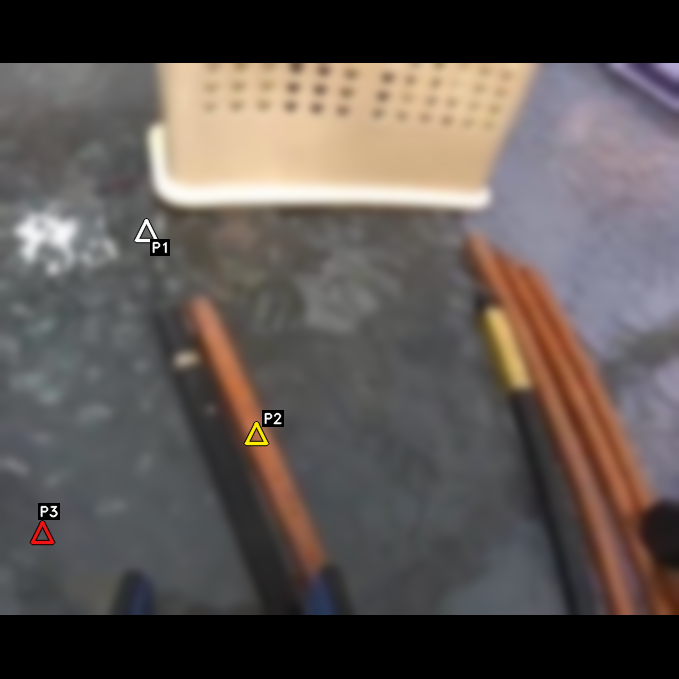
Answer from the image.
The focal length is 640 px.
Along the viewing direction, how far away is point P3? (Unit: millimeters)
129 millimetres.

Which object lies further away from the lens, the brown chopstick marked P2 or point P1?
Point P1.

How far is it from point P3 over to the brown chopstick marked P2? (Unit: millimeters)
56 millimetres.

